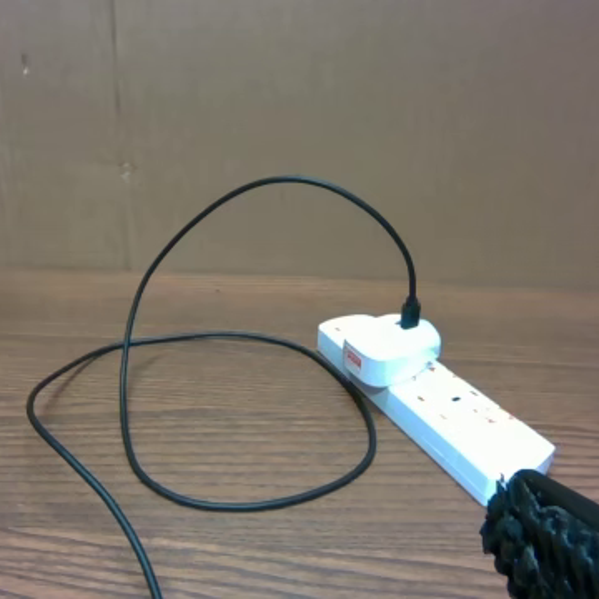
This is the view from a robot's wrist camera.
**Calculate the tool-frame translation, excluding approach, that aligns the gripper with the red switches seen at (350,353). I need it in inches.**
3.1 right and 5.3 down

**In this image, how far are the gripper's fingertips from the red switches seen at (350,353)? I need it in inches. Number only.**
12.6

